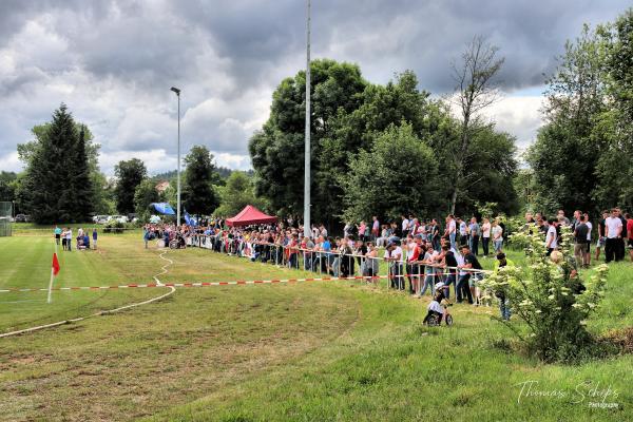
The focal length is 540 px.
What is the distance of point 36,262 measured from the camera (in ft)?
101

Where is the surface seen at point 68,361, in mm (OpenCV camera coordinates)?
(-4631, 2802, 10141)

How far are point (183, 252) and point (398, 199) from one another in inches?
654

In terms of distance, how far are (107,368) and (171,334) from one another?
2.71 metres

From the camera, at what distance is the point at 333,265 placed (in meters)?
23.2

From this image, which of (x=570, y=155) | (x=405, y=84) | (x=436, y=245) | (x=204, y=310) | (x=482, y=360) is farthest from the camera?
(x=405, y=84)

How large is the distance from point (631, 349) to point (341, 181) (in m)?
30.1

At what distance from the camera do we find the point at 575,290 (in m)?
8.69

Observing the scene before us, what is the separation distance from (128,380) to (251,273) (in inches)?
636

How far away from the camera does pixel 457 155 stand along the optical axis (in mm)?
44062

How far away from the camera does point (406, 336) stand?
36.2 ft

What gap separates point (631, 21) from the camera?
28.3 metres

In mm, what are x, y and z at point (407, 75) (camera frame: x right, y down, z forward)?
(7186, -10675, 42844)

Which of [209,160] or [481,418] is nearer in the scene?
[481,418]

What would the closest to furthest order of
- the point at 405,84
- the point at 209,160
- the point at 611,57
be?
the point at 611,57 → the point at 405,84 → the point at 209,160

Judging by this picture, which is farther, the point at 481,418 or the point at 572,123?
the point at 572,123

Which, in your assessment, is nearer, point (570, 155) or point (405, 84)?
point (570, 155)

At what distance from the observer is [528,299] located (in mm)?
8672

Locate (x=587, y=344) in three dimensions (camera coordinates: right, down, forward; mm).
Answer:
(4298, 2119, 8641)

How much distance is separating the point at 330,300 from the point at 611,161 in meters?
22.5

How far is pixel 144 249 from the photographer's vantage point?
137 feet

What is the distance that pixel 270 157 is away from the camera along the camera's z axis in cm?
4722

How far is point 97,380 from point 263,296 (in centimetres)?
914
